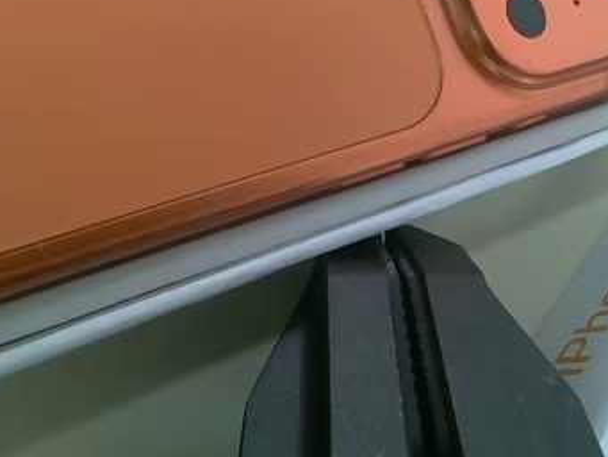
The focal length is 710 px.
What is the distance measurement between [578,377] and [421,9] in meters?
0.06

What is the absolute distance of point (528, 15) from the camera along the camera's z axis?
91mm

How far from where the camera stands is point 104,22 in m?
0.07

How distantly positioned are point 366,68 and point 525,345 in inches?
1.41

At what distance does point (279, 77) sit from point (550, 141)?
42 millimetres

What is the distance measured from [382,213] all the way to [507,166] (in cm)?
2.0

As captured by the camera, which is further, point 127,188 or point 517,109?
point 517,109

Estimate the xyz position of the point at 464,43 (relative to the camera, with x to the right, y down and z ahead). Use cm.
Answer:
(2.0, -2.3, 8.8)

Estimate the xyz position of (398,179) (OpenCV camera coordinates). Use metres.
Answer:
(0.012, -0.006, 0.085)

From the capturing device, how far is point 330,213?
3.14 inches

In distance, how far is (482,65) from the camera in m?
0.09

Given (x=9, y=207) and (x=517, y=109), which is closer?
(x=9, y=207)

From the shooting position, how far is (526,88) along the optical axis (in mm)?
92

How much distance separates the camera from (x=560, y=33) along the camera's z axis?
94 mm

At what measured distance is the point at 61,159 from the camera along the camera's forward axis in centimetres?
7.1

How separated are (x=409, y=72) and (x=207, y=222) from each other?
31 mm

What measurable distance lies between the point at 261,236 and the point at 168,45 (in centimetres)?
2.3

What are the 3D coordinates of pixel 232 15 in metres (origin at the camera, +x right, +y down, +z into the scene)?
(-0.008, -0.024, 0.079)

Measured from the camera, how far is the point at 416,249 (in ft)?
0.28

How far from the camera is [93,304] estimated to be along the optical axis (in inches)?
2.93

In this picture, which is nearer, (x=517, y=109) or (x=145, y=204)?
(x=145, y=204)
